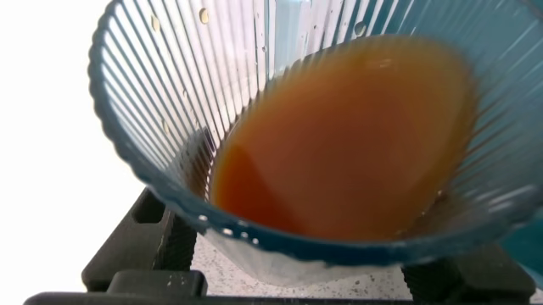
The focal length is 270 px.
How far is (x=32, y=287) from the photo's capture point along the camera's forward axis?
15.58 inches

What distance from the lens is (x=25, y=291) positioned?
39.5 centimetres

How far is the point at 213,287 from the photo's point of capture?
1.031 feet

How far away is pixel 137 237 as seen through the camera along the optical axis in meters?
0.075
